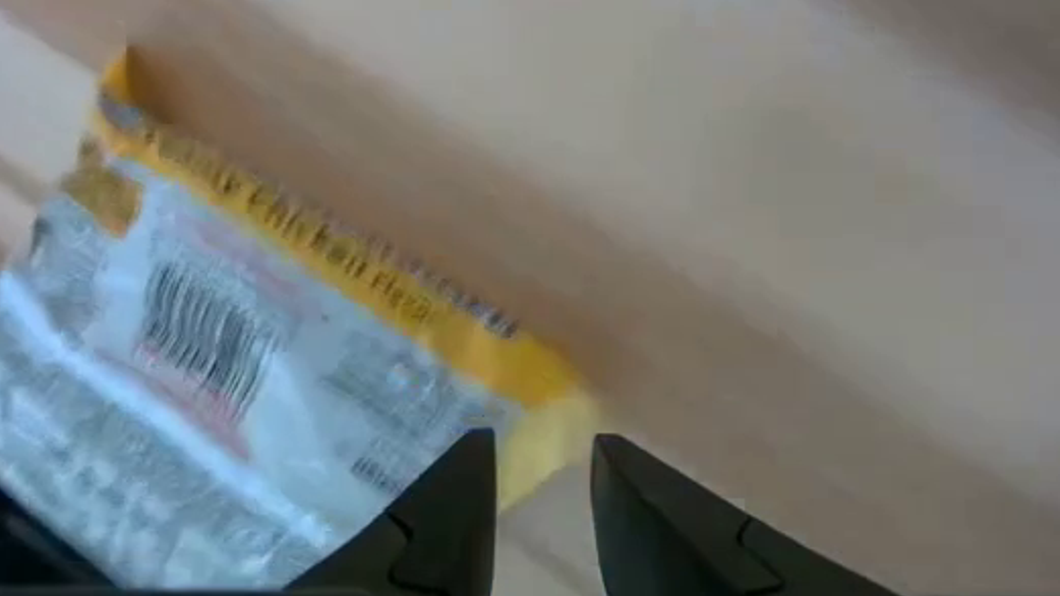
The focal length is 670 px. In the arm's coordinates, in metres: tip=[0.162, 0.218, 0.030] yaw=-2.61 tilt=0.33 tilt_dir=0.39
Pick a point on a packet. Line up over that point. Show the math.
Packet: at (237, 367)
Spot straight below the gripper: (595, 370)
Gap right in the image ≈ -0.068 m
Gap up in the image ≈ 0.005 m
Image right, in the arm's axes = (cos(yaw), sin(yaw)) = (cos(-2.61), sin(-2.61)) = (-0.862, -0.507)
Image up, in the arm's axes = (-sin(yaw), cos(yaw)) = (0.507, -0.862)
Move = gap right × image right + gap up × image up = -0.068 × (-0.862, -0.507) + 0.005 × (0.507, -0.862) = (0.061, 0.030) m
New position = tip + move = (0.162, 0.218) + (0.061, 0.030) = (0.223, 0.248) m
Length of the move = √(0.061² + 0.030²) = 0.068 m
Lined up before the move (within 0.02 m)? 0.068 ≥ 0.02, so no
